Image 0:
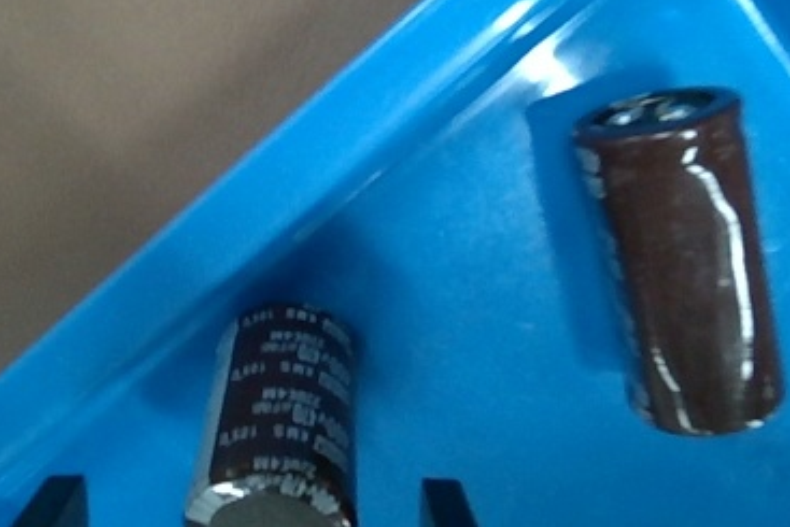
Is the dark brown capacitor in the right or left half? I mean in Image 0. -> Right.
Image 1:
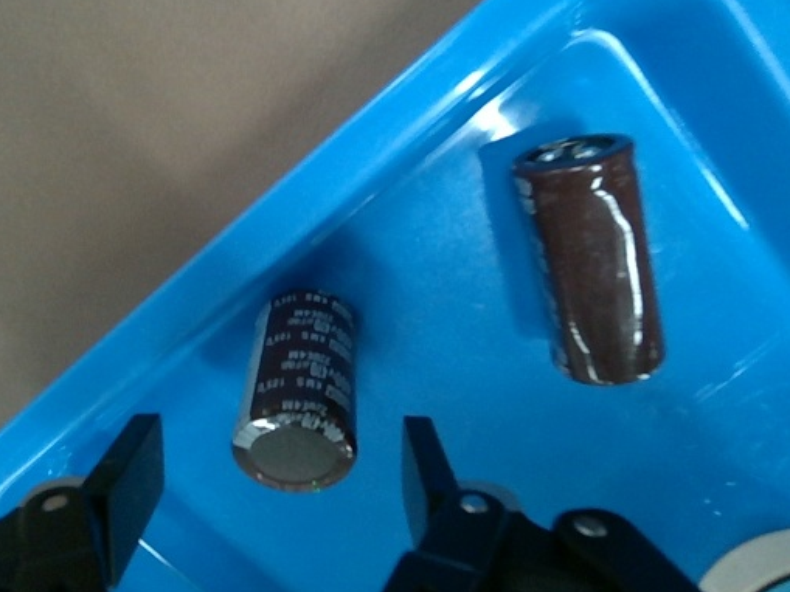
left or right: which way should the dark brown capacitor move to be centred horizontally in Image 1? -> Left.
